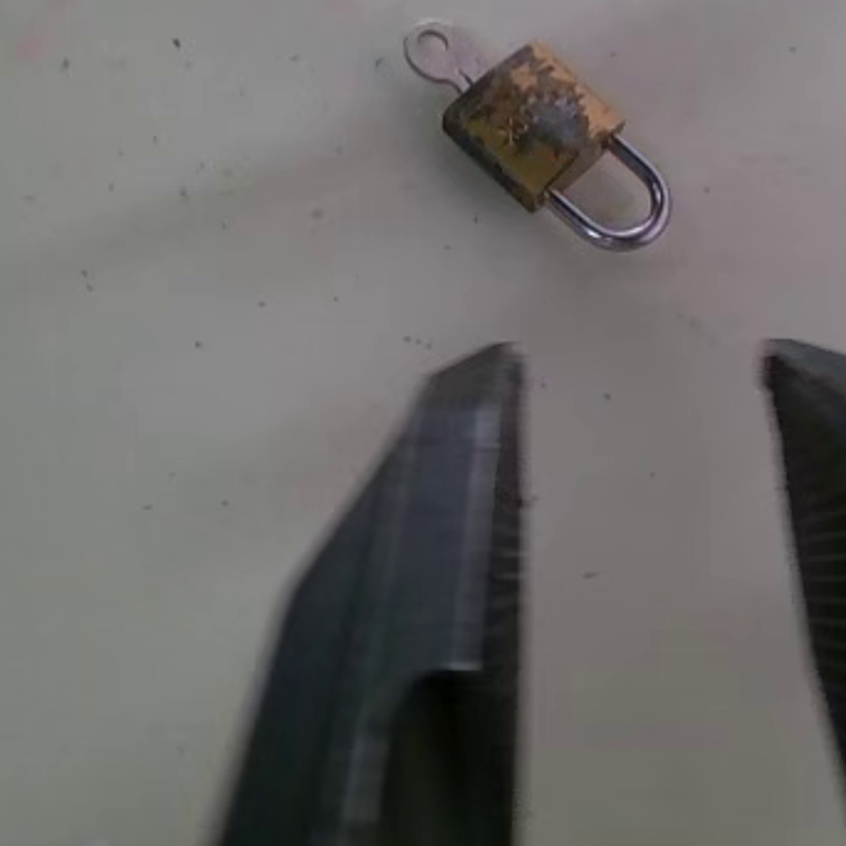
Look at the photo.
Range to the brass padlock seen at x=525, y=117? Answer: approx. 0.163 meters
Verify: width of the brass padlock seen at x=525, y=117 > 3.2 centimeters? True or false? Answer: false
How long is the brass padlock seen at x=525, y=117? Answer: approx. 0.058 meters
